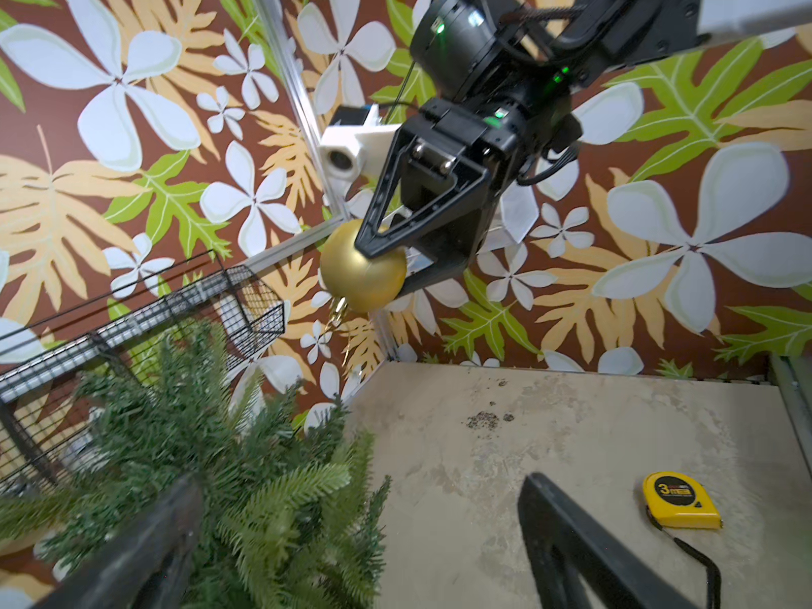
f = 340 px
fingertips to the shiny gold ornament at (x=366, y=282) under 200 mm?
yes
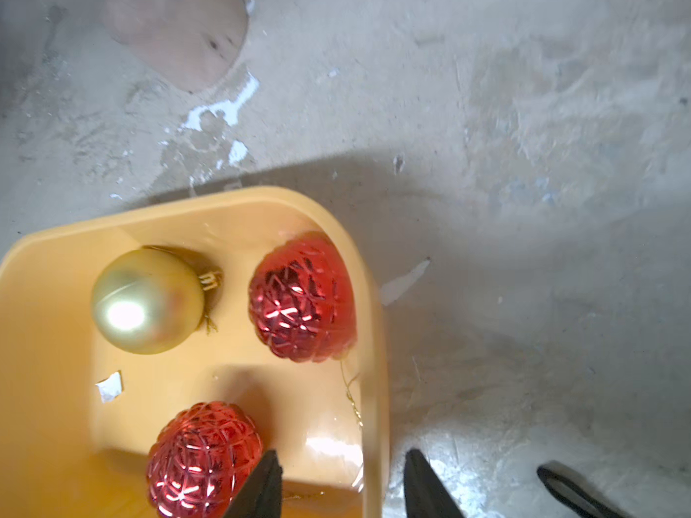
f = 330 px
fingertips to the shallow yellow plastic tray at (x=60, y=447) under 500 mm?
yes
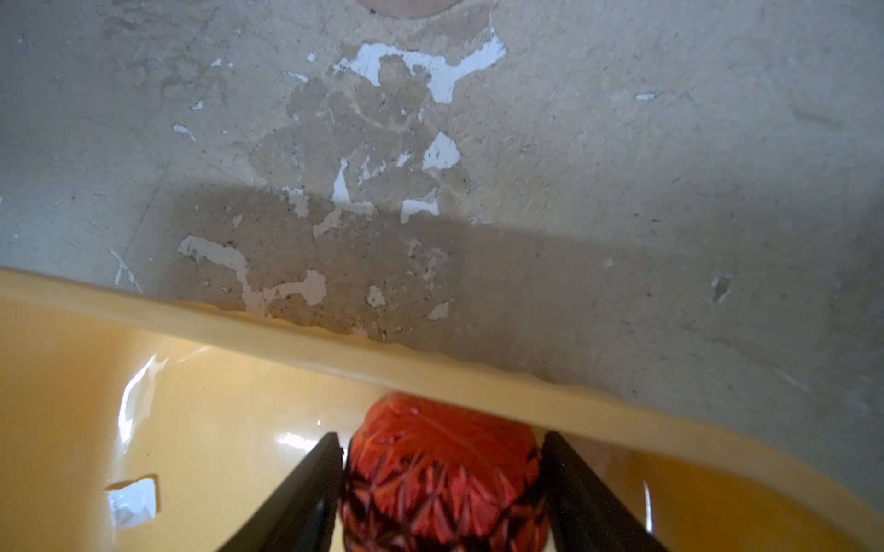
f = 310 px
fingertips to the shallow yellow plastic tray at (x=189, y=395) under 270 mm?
yes
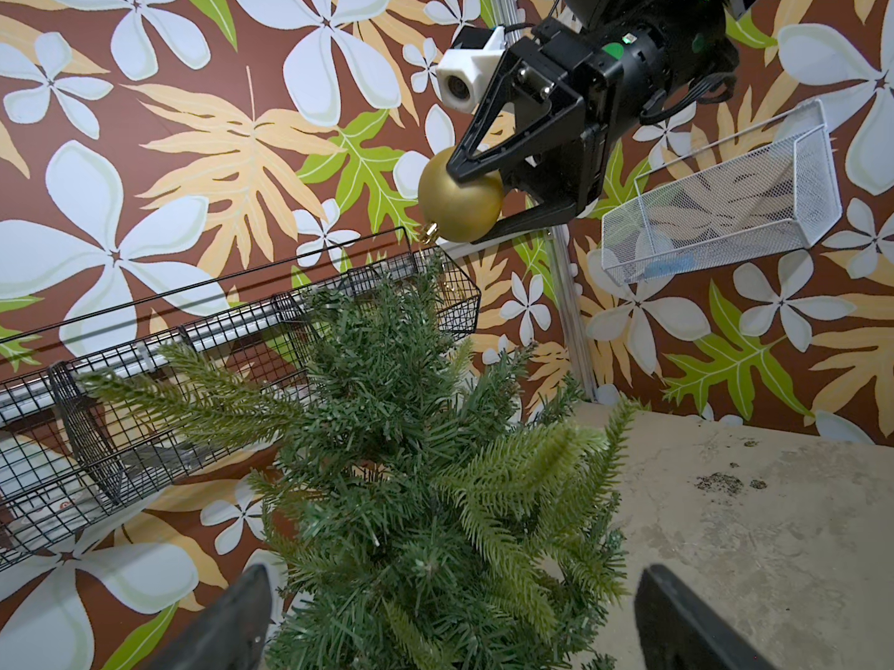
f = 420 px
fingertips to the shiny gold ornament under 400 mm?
yes
